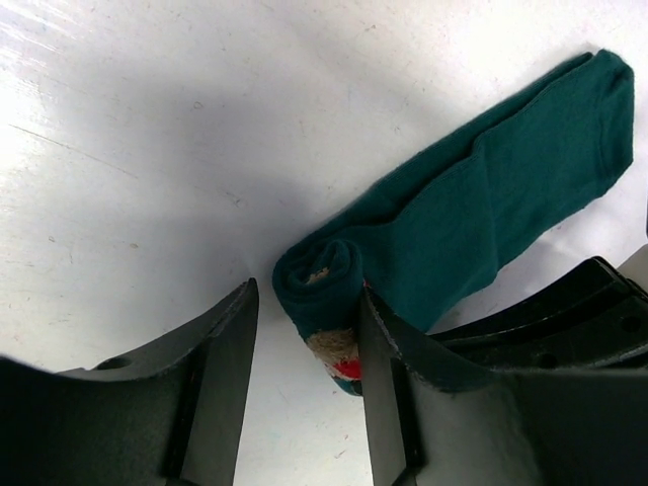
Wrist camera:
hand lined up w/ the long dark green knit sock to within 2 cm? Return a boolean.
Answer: false
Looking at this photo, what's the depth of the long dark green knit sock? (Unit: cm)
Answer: About 17.5 cm.
